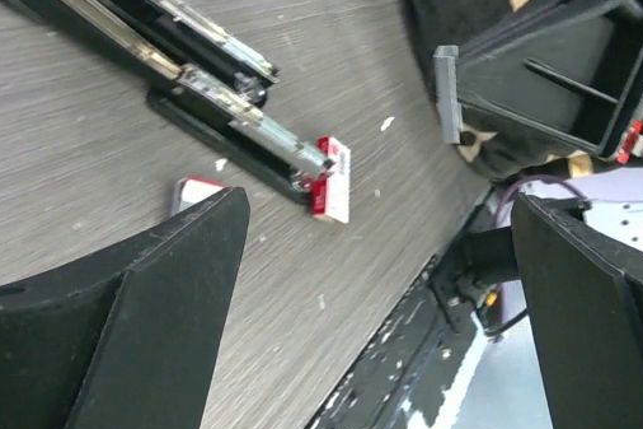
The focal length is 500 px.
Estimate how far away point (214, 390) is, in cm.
30.3
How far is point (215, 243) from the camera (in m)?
0.12
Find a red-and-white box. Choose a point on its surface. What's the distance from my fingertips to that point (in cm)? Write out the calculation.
Where the fingertips would meet: pixel (378, 198), depth ≈ 14.9 cm
Red-and-white box: pixel (329, 191), depth ≈ 41.2 cm
Forward = object depth - fingertip depth = 41.2 - 14.9 = 26.3 cm
Right of the fingertips ≈ -4.4 cm
Down from the fingertips ≈ 2.4 cm
Distance = sqrt(forward^2 + right^2 + down^2) = sqrt(26.3^2 + (-4.4)^2 + 2.4^2) = 26.8 cm
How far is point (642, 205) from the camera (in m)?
0.50
